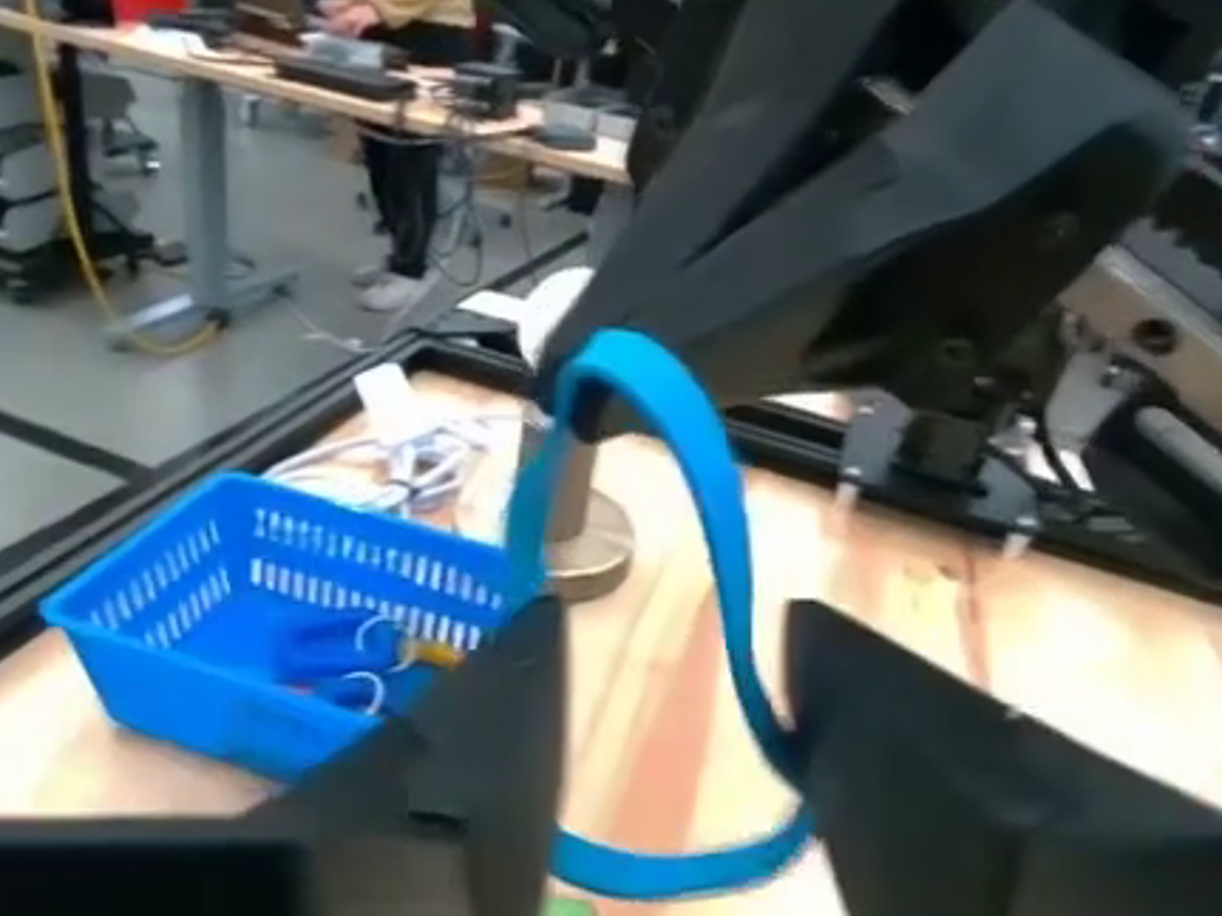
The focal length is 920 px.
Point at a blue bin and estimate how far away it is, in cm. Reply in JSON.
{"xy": [177, 611], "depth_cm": 37.8}
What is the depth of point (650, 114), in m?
0.15
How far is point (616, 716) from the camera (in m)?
0.39
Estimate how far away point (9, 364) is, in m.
2.26
